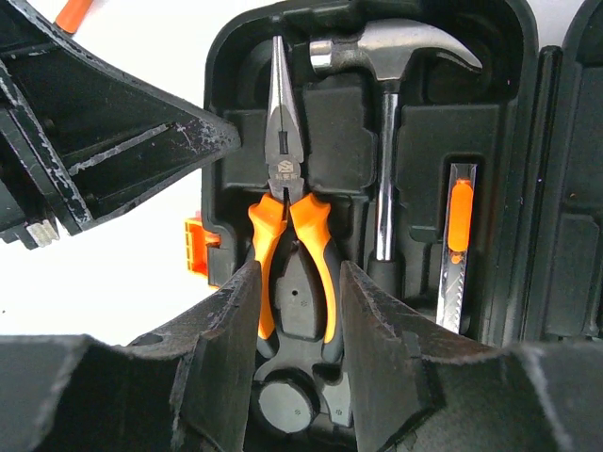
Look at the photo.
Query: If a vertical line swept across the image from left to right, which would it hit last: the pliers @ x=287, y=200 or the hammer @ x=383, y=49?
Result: the hammer
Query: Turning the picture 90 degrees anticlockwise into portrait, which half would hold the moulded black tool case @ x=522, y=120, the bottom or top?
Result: top
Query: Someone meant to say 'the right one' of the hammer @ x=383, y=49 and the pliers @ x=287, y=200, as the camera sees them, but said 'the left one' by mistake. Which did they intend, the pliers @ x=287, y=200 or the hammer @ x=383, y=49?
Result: the hammer
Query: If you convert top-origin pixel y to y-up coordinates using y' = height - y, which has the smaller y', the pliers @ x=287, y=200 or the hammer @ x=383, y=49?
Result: the pliers
